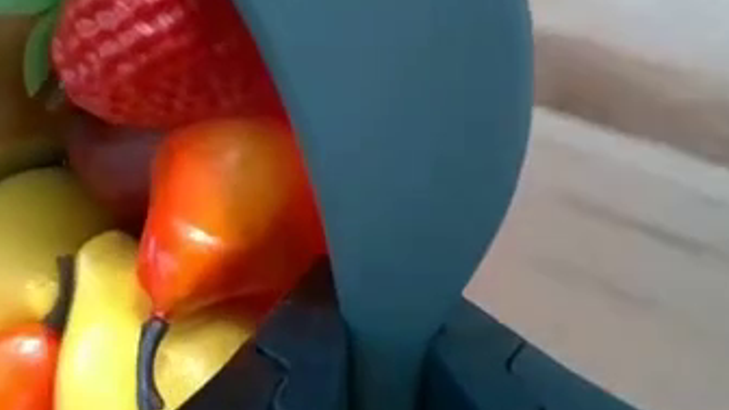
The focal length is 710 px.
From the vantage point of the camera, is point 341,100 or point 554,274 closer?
point 341,100

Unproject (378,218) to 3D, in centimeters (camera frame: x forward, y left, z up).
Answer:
(8.0, -0.1, -0.1)

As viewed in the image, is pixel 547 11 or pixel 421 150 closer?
pixel 421 150

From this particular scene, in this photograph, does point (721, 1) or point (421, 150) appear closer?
point (421, 150)

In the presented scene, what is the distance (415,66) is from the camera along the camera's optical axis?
0.079 m

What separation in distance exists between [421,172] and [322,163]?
11 millimetres

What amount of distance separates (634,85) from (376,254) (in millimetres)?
88

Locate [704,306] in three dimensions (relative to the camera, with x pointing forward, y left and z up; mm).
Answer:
(144, -65, -20)

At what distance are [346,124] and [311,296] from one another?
2.3cm

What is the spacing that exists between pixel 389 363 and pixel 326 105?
1.18 inches

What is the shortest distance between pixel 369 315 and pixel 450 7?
0.117 ft

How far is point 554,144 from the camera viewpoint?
0.495 ft

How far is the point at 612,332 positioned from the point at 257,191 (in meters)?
0.086

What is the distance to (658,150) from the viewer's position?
144mm

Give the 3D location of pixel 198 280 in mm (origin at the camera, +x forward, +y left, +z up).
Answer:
(101, 24, -11)

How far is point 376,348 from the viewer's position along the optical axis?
0.081 meters

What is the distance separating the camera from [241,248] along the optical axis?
4.02 inches

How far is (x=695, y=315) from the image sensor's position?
0.145 metres

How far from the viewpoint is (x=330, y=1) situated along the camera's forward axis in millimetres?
77

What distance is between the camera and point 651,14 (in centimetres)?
14.2

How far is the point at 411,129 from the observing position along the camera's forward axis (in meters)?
0.079
